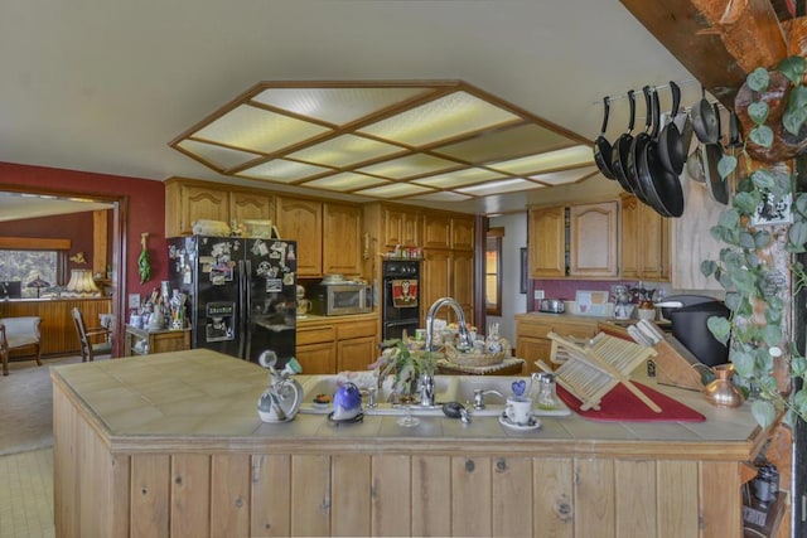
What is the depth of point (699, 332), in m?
1.71
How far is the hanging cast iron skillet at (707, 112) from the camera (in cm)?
132.8
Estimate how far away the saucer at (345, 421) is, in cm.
122.1
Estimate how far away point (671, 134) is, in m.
1.50
